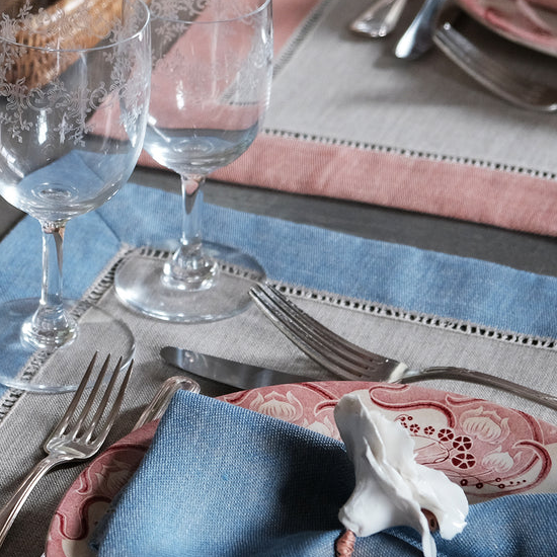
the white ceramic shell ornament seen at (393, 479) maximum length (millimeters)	60
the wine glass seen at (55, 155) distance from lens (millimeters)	671
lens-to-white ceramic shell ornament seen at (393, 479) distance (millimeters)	576
